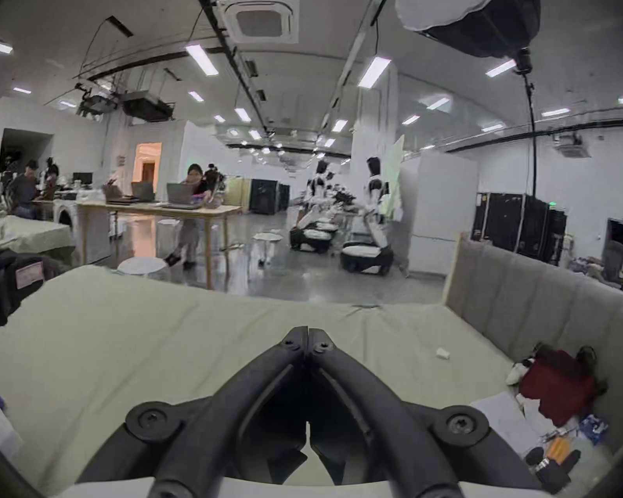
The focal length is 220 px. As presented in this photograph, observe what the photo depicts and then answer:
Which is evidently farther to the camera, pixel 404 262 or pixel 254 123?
pixel 254 123

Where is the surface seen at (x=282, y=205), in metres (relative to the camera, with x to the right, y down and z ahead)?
(-1.040, -1.583, 7.920)

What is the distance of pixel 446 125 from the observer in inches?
234.83

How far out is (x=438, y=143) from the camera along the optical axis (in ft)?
20.584

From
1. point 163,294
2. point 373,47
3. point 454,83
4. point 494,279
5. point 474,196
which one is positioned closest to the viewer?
point 494,279

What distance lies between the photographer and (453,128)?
5.958 metres

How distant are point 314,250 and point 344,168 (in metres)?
4.793

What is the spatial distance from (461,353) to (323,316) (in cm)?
53.7

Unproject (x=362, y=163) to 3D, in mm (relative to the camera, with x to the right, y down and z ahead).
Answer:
(1336, -2216, 5431)

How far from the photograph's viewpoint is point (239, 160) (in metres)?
7.944

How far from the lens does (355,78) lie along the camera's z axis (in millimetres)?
5180

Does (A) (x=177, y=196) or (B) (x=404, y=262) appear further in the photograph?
(B) (x=404, y=262)

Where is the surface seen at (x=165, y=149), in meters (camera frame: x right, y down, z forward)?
(-4.558, -3.004, 5.473)

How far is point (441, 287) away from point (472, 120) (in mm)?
6822

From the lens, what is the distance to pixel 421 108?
18.140 feet

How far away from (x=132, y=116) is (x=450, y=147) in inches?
422.07

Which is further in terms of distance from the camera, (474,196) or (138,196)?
(474,196)

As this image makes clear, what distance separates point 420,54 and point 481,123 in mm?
3792

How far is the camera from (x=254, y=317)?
783 mm

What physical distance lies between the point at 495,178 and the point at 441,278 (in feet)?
16.934

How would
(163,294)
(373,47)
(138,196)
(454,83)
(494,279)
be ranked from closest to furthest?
(494,279) < (163,294) < (138,196) < (373,47) < (454,83)

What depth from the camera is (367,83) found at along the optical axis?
3.531m

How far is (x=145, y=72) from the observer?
4139mm
